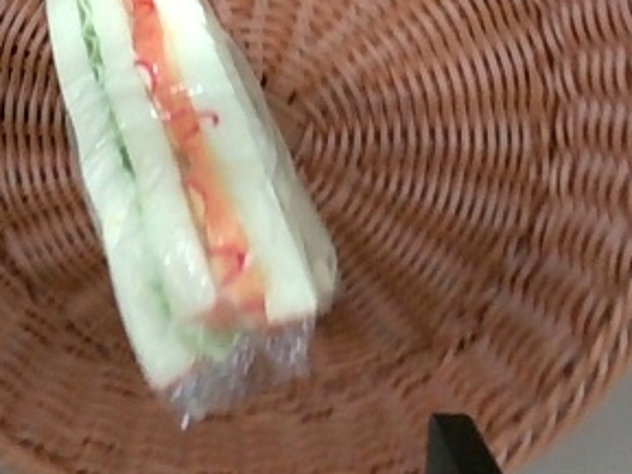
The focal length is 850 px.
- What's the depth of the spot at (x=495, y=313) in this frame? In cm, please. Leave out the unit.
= 32.8
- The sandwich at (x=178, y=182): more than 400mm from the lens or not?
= No
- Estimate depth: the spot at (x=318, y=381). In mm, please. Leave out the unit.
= 340
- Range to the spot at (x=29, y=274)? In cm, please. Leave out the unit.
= 32.4
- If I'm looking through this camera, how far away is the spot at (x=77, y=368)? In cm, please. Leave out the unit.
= 32.8
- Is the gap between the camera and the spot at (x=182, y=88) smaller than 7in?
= No
